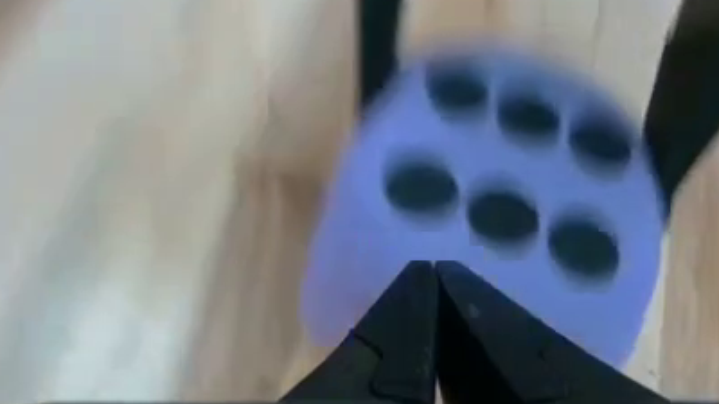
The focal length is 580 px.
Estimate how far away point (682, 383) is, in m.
0.213
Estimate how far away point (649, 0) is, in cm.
28.0
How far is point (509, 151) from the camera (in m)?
0.136
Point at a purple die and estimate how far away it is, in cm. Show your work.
Pixel: (497, 175)
Endpoints: (329, 190), (663, 214)
Apparent size = √((663 − 329)² + (214 − 190)²) = 335 px
Actual size ≈ 7.7 cm
Depth = focal length × actual size / apparent size = 580 × 7.7 / 335 = 13.3 cm
